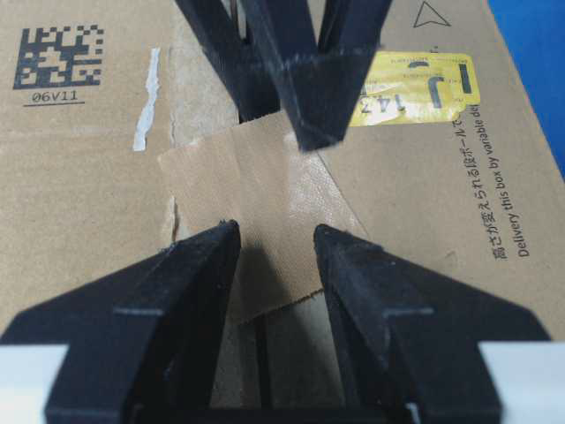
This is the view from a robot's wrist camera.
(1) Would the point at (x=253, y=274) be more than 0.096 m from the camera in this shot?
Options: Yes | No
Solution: Yes
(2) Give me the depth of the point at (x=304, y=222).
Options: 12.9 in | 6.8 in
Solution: 6.8 in
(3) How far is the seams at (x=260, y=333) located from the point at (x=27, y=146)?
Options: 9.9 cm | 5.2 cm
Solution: 9.9 cm
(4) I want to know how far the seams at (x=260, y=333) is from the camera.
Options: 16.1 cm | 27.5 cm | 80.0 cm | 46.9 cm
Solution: 16.1 cm
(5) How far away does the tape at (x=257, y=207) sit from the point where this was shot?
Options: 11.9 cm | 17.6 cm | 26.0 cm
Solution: 17.6 cm
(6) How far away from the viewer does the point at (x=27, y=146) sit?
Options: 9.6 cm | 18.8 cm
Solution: 18.8 cm
